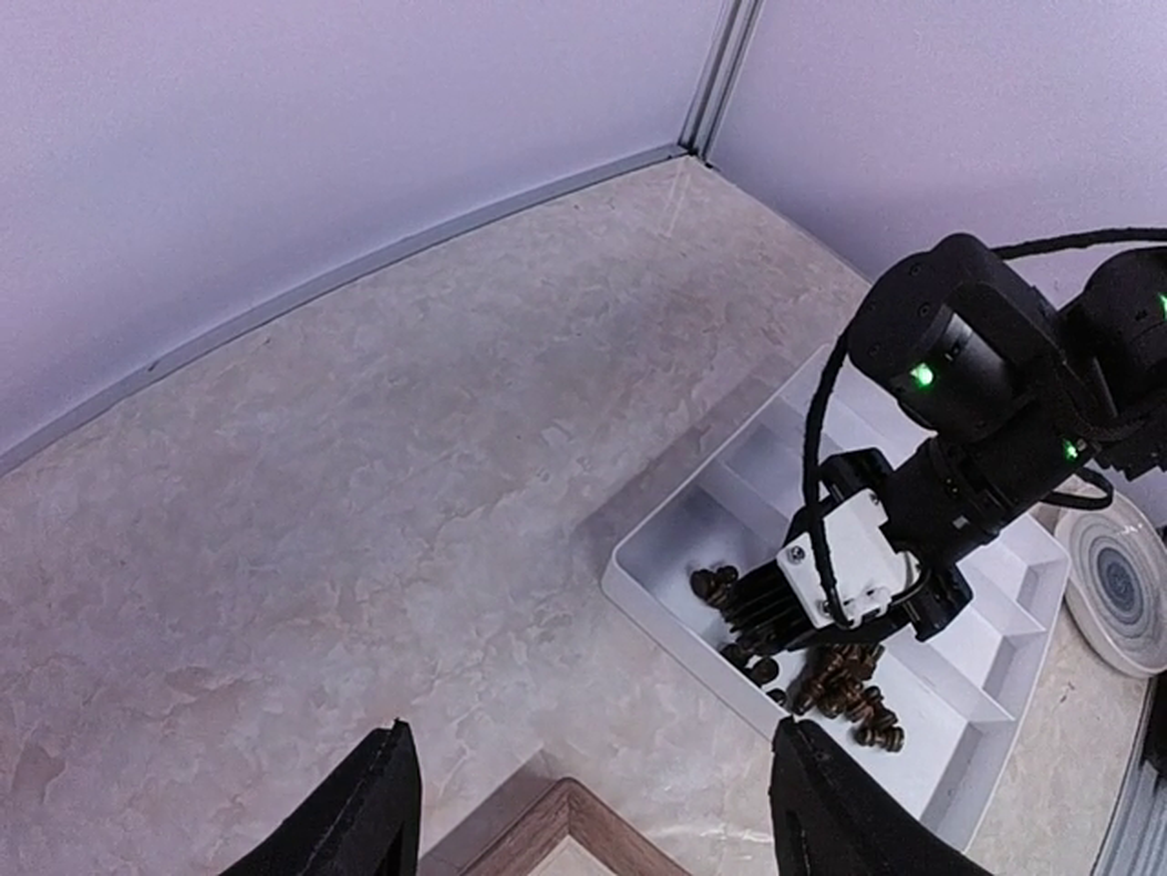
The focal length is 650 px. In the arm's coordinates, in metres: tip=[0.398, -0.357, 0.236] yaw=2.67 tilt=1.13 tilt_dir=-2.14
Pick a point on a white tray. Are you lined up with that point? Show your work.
White tray: pixel (958, 688)
Going straight down, the gripper lands at: (502, 830)
Offset right in the picture ≈ 0.273 m
Offset up in the picture ≈ 0.064 m
Picture right, in the arm's axes = (cos(yaw), sin(yaw)) = (cos(2.67), sin(2.67)) = (-0.891, 0.454)
Picture up, in the arm's axes = (-sin(yaw), cos(yaw)) = (-0.454, -0.891)
Move = offset right × picture right + offset up × picture up = 0.273 × (-0.891, 0.454) + 0.064 × (-0.454, -0.891) = (-0.272, 0.067) m
New position = tip + move = (0.398, -0.357) + (-0.272, 0.067) = (0.126, -0.290) m
Length of the move = √((-0.272)² + 0.067²) = 0.280 m
Lined up (within 0.02 m)? 0.280 ≥ 0.02, so no
